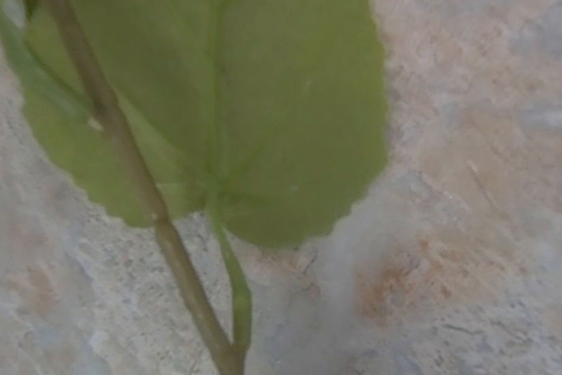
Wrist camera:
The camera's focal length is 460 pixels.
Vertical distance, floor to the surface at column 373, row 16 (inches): 0.0
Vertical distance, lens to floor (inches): 4.1
